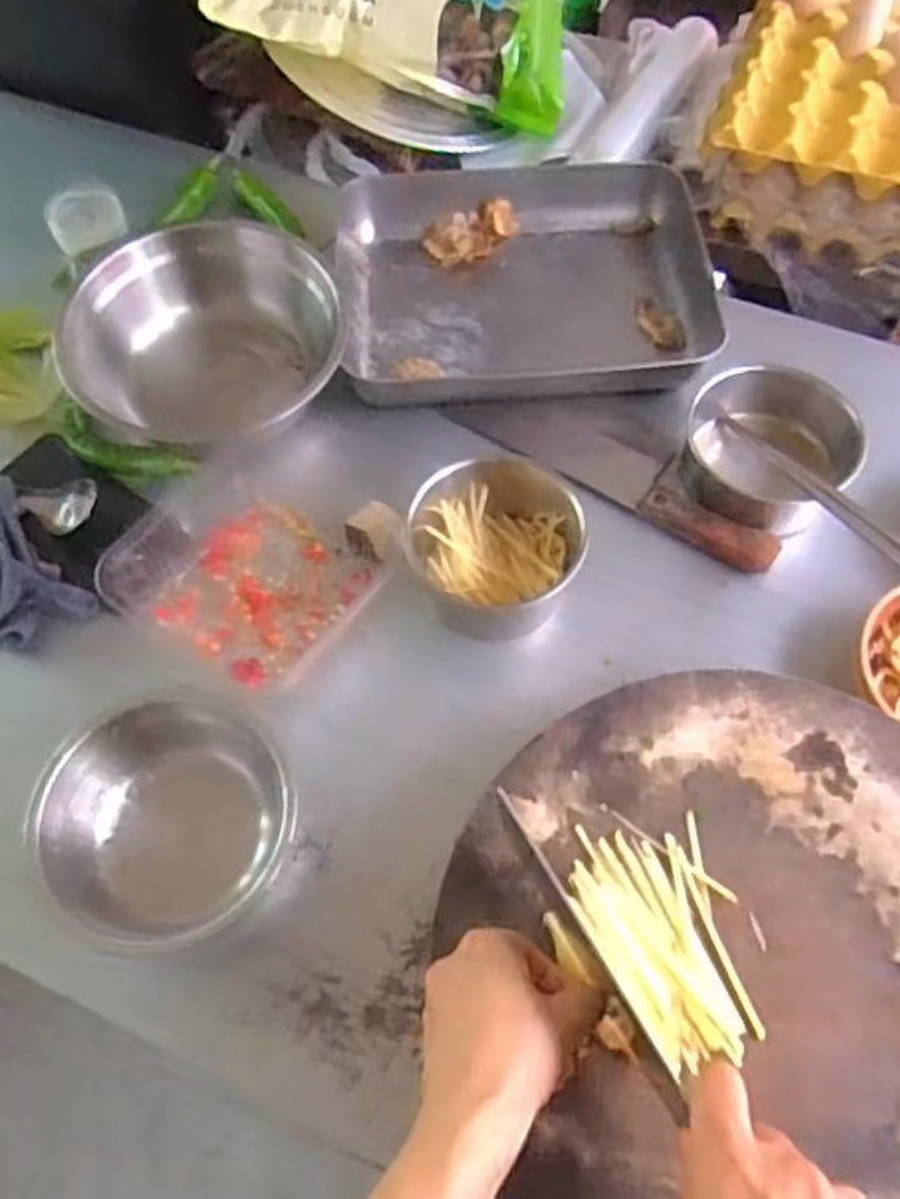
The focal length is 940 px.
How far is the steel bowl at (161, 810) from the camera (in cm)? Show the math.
Edges: (25, 823), (296, 823)
Actual span ~ 16.0 cm
Apparent span = 296 - 25 = 271 px
Depth = focal length * actual span / apparent span = 940 * 16.0 / 271 = 55.5 cm
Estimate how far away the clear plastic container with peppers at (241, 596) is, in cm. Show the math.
Edges: (94, 577), (388, 577)
Actual span ~ 20.3 cm
Apparent span = 388 - 94 = 294 px
Depth = focal length * actual span / apparent span = 940 * 20.3 / 294 = 64.9 cm
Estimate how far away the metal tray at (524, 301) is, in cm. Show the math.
Edges: (339, 293), (714, 272)
Actual span ~ 31.4 cm
Apparent span = sqrt((714 - 339)**2 + (293 - 272)**2) = 376 px
Depth = focal length * actual span / apparent span = 940 * 31.4 / 376 = 78.5 cm
